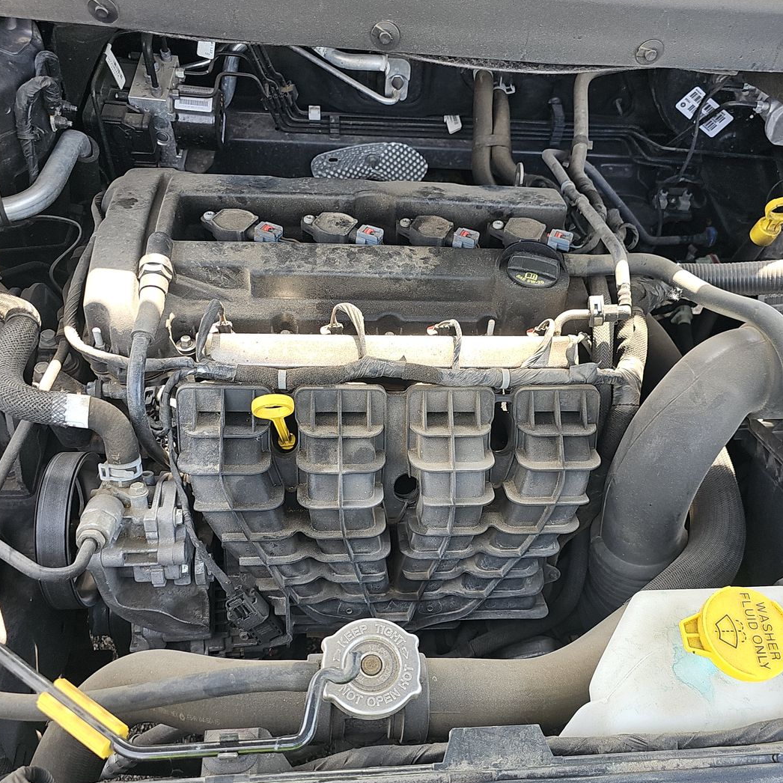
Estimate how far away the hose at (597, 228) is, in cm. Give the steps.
Opposite edges: (550, 149), (630, 305)
Physical span ≈ 17.7 cm
Span in pixels = √((630 - 550)² + (305 - 149)²) = 175 px
Focal length ≈ 800 px
Depth = focal length · physical span / span in pixels = 800 · 17.7 / 175 = 80.9 cm
